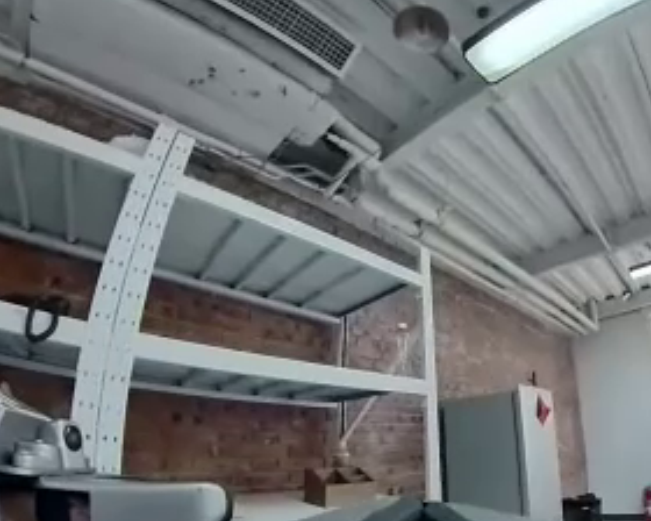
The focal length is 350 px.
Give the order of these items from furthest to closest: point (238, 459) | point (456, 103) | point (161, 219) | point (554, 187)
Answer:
point (554, 187) → point (456, 103) → point (238, 459) → point (161, 219)

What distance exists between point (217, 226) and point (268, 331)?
0.646 metres

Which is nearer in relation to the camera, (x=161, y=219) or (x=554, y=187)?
(x=161, y=219)

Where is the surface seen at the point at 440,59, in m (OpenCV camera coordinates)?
(0.491, -0.981, 1.552)

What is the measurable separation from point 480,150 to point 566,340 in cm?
321.6

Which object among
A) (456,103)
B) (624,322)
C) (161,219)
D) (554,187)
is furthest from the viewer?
(624,322)

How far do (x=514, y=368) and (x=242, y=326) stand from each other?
8.026ft

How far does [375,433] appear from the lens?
5.560 ft

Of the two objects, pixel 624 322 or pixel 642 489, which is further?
pixel 624 322

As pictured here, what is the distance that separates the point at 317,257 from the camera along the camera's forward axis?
123.6cm

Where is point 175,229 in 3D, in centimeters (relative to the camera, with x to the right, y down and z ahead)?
(-46.8, -10.4, 113.3)

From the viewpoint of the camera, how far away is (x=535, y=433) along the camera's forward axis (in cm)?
151.0

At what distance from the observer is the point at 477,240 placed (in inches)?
85.74

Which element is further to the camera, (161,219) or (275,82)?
(275,82)

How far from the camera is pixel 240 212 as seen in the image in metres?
1.011

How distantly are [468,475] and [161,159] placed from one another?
2.012 m

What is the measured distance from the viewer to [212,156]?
1.706 m

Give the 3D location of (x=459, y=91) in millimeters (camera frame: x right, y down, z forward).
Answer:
(593, -834, 1567)

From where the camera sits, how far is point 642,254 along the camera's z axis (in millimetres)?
2571

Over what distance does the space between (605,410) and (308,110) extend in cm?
451.4

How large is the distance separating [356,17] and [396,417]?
1.989m

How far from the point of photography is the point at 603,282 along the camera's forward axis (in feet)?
10.443

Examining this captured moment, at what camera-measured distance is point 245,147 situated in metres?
1.732
